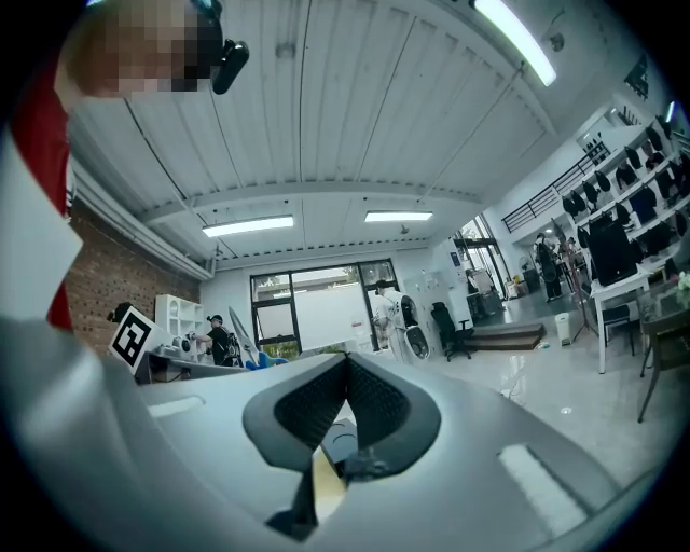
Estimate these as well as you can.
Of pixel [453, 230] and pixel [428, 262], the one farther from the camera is pixel [428, 262].
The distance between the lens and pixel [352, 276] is 12.7 feet.
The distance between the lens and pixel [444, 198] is 7.3 feet.
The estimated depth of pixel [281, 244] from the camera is 10.1 feet.
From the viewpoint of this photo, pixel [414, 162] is 5.7 feet away.
